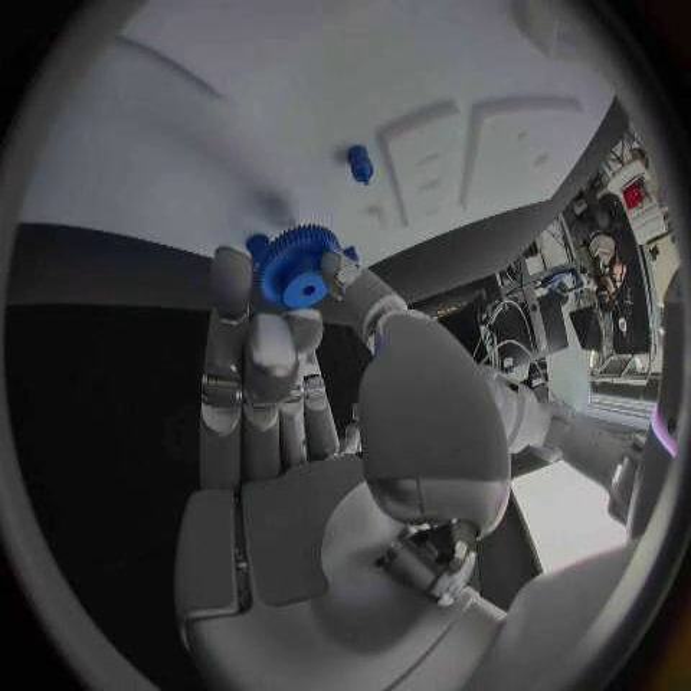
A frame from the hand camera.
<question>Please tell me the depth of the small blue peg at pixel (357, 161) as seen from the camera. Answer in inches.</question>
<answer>3.8 inches, roughly.</answer>
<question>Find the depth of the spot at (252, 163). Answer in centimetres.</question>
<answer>The camera is 8.8 centimetres from the spot at (252, 163).</answer>
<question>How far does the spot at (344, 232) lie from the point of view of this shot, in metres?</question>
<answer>It's roughly 0.183 metres from the lens.</answer>
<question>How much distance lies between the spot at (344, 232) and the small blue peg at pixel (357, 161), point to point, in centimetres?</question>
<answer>Around 8.6 centimetres.</answer>
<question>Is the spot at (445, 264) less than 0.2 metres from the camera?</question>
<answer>no</answer>
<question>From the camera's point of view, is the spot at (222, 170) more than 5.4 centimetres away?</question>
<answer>yes</answer>
